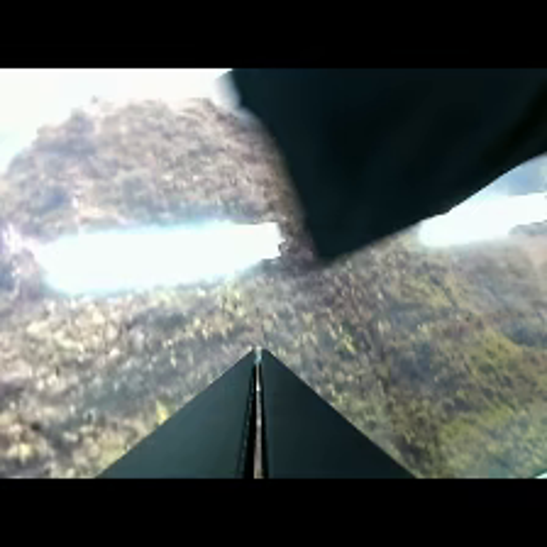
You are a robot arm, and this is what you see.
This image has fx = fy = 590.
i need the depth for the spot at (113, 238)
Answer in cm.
45.7
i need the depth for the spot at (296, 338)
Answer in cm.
51.2
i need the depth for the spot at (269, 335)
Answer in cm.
50.1
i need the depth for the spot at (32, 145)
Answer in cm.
44.4
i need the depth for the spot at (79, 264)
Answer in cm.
44.2
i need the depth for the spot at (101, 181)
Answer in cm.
46.2
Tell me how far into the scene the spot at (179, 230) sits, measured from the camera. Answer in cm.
48.3
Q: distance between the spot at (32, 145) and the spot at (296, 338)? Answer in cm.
26.4
